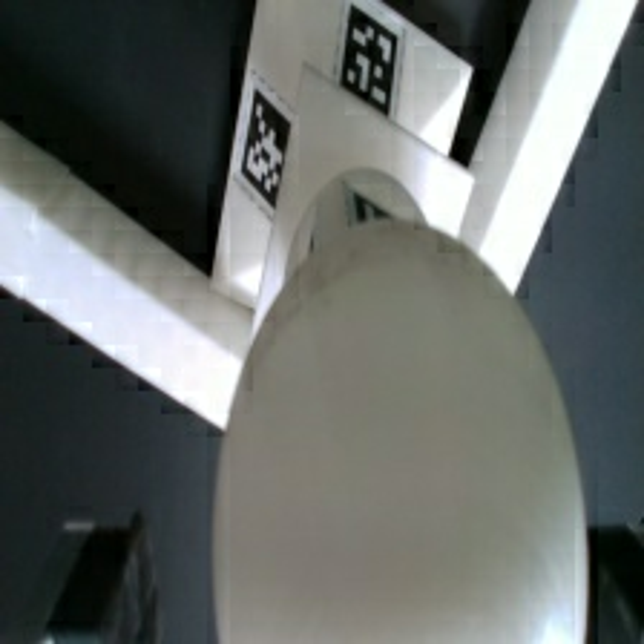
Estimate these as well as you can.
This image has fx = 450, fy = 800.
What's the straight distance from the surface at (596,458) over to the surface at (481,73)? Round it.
About 6 in
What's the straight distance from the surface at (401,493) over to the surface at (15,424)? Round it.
About 8 in
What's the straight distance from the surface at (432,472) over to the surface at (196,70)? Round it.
About 6 in
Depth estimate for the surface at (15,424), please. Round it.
About 8 in
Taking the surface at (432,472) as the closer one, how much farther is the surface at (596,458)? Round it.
About 7 in
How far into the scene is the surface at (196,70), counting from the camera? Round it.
About 7 in
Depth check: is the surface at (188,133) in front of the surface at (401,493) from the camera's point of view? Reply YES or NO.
NO
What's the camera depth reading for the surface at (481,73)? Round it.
About 8 in
